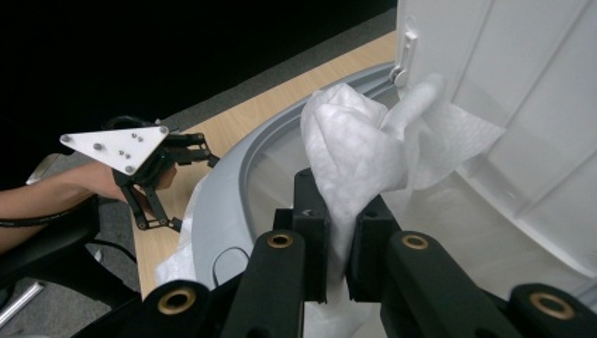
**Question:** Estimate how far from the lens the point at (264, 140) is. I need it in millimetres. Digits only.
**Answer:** 197

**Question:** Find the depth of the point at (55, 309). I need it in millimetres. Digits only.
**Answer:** 1154

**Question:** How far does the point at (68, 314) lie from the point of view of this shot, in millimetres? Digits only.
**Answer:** 1134

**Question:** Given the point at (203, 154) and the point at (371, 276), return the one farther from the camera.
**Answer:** point at (203, 154)

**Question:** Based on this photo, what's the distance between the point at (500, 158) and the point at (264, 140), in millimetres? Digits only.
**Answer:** 132

